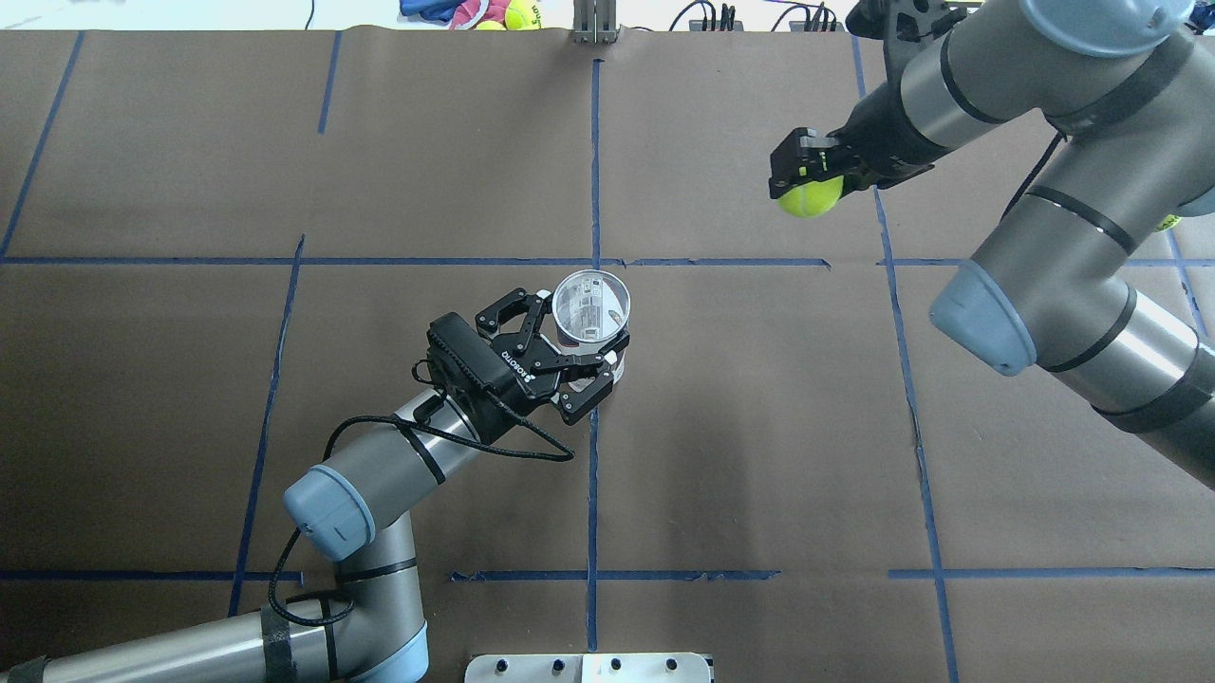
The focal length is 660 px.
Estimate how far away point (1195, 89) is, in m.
0.38
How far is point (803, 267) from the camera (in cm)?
89.7
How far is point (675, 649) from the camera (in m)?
0.73
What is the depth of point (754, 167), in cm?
94.9
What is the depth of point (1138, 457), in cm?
81.3
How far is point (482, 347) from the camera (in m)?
0.53
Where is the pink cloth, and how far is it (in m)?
(496, 9), 1.154 m
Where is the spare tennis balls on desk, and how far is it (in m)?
(520, 14), 1.113 m
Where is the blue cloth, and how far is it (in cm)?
(433, 11), 117.8 cm
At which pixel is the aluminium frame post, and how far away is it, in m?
(593, 20), 0.991 m
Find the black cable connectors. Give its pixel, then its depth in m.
(724, 20), 1.115 m
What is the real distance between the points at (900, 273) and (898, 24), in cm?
45.1
